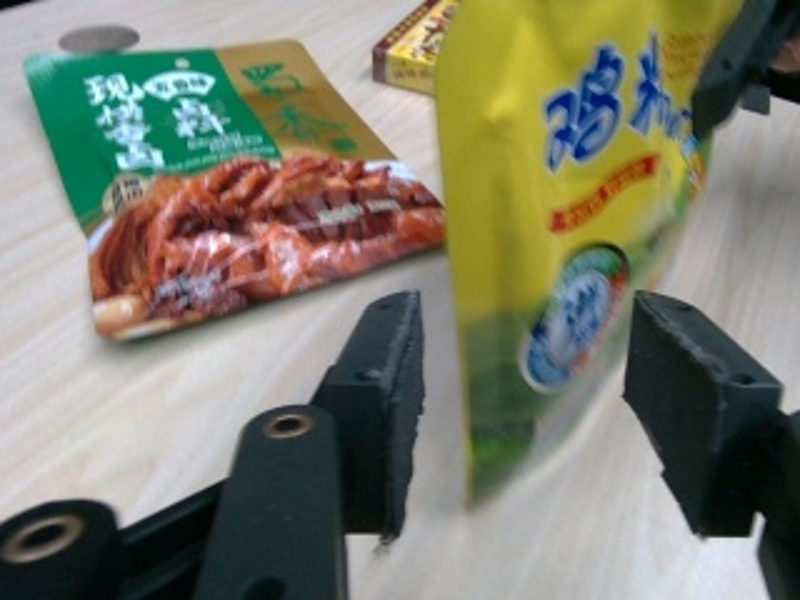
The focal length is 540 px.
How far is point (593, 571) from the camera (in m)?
0.177
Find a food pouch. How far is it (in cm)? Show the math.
Location: (246, 198)
Opposite edges: (71, 201), (361, 121)
Size in the image = sqrt((361 - 71)**2 + (201 - 121)**2) = 301 px
Actual size ~ 15.8 cm
Depth = focal length * actual size / size in the image = 540 * 15.8 / 301 = 28.3 cm
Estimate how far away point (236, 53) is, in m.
0.363
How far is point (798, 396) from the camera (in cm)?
23.4
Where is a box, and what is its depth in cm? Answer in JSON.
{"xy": [408, 48], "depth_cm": 37.0}
